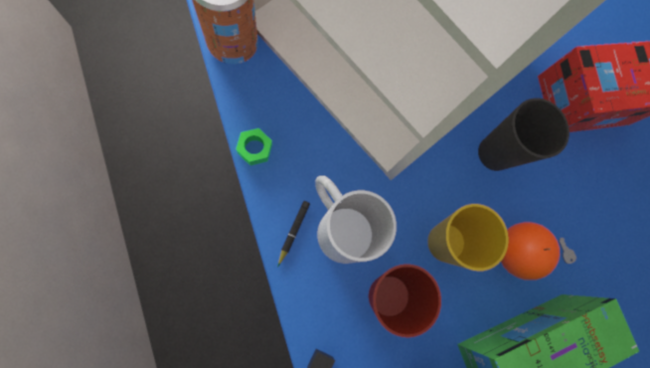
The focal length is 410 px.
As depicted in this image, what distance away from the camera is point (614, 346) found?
0.431 metres

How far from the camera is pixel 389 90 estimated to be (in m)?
0.404

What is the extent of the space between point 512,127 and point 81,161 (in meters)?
0.928

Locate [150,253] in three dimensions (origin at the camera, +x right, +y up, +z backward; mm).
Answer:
(-446, -179, -1101)

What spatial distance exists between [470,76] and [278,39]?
0.267 m

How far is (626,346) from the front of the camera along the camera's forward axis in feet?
1.417

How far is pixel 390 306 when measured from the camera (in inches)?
19.97

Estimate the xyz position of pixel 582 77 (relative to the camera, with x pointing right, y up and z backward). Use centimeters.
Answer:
(33.9, 14.1, -51.5)

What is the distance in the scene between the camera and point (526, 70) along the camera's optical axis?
60.4 cm

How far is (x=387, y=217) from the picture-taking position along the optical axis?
0.440 metres

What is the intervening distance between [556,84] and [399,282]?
363 mm

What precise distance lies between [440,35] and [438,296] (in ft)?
0.918

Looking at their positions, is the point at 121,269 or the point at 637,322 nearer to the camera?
the point at 637,322

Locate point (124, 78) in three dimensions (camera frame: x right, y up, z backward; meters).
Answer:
(-0.546, 0.290, -1.190)

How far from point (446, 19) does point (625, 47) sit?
428 mm

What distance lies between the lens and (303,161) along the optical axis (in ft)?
1.769

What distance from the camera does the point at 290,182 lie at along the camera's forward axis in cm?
53.2

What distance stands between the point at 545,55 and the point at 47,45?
3.431 feet

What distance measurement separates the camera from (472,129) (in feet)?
1.884
